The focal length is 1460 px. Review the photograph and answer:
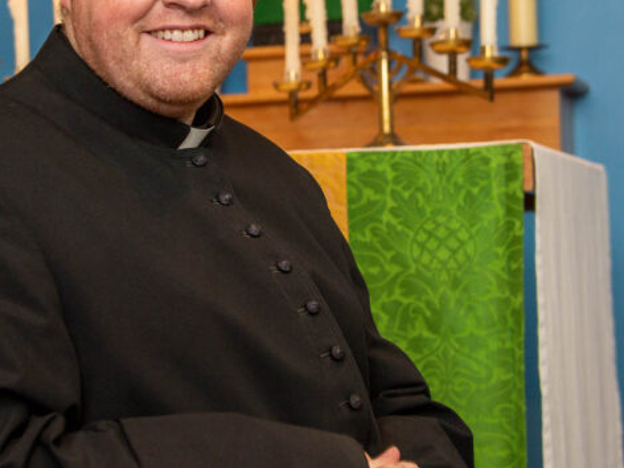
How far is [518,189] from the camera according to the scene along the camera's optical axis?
2.16 meters

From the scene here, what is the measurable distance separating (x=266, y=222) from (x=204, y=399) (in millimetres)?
273

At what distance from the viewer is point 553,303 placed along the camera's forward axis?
2277mm

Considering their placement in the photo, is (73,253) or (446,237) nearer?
(73,253)

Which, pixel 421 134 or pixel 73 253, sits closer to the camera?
pixel 73 253

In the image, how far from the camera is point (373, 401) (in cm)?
163

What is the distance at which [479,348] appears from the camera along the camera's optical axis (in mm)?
2154

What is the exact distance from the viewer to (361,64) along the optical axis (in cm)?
265

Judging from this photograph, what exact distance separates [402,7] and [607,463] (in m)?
1.36

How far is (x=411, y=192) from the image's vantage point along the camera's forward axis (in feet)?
7.21

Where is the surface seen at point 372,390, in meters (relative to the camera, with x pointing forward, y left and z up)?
(1.63, -0.07, -0.17)

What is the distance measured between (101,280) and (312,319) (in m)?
0.25

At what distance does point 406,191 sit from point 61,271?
0.97 m

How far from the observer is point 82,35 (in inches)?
58.0

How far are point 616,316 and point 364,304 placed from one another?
6.69 feet

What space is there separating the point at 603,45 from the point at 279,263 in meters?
2.30

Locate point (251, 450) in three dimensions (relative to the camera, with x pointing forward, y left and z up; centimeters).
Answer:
(124, 5, -18)

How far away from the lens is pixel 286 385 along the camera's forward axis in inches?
56.0

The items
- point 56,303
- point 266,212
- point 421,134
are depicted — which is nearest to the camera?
point 56,303

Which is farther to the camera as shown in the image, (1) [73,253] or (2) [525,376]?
(2) [525,376]

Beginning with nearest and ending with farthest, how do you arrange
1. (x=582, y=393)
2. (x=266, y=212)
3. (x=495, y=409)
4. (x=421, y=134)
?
1. (x=266, y=212)
2. (x=495, y=409)
3. (x=582, y=393)
4. (x=421, y=134)

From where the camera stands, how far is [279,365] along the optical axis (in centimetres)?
141

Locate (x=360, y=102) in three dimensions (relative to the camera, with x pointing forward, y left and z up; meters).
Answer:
(3.18, -0.10, 0.29)
